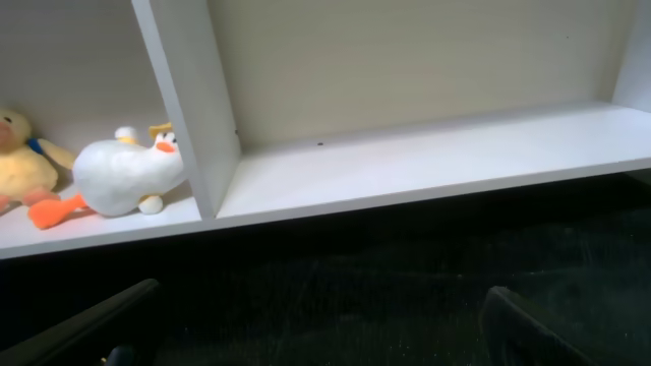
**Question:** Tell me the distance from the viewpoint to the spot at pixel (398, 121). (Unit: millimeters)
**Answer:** 481 millimeters

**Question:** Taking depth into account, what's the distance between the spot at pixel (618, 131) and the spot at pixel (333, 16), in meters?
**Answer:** 0.361 meters

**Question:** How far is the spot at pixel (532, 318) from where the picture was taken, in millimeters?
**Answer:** 76 millimeters

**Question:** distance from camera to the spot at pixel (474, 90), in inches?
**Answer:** 18.5 inches

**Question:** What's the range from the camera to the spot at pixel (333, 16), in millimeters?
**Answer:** 410 millimeters

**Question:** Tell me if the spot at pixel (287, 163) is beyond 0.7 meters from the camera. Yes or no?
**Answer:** No

